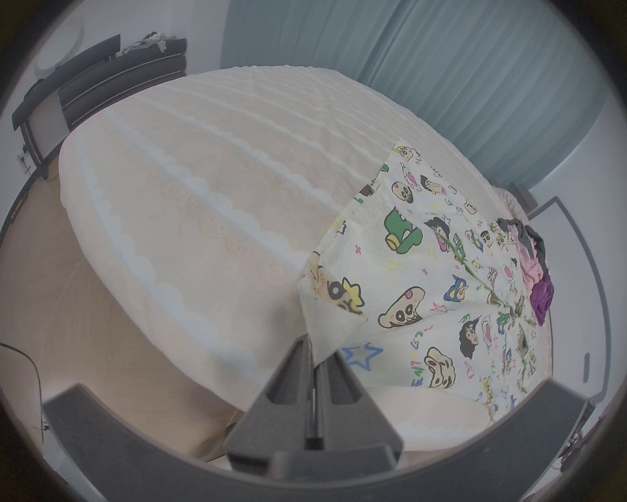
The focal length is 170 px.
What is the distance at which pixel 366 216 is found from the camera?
16.9 centimetres

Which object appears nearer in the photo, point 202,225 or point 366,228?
point 202,225

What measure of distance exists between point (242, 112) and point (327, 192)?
20.0 cm

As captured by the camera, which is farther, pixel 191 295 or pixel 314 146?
pixel 314 146

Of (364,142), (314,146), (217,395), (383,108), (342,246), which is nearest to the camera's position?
(217,395)

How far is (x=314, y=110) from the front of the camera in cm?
28.1

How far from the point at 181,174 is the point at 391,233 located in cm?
20.8

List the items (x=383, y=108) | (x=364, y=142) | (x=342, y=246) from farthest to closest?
(x=383, y=108)
(x=364, y=142)
(x=342, y=246)

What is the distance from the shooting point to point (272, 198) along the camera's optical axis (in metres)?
0.144

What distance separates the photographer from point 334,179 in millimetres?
186

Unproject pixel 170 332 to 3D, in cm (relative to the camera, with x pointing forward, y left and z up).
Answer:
(8.2, 9.1, -5.1)

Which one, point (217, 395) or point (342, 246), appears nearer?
point (217, 395)

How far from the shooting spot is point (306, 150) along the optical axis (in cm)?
19.8

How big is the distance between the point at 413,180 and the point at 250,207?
27.5 centimetres

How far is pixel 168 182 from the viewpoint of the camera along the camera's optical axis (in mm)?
117

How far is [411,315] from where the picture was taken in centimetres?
12.1

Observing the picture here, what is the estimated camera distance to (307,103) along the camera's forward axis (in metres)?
0.294

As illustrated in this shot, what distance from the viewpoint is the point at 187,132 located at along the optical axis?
153 millimetres

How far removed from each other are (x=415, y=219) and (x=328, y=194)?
11.8cm

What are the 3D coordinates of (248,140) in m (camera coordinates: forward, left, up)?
(0.175, 0.078, 0.134)

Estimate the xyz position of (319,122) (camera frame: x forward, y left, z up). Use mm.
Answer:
(255, -12, 226)

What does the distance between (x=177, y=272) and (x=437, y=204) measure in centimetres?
35.6

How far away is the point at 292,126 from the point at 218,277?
239 millimetres
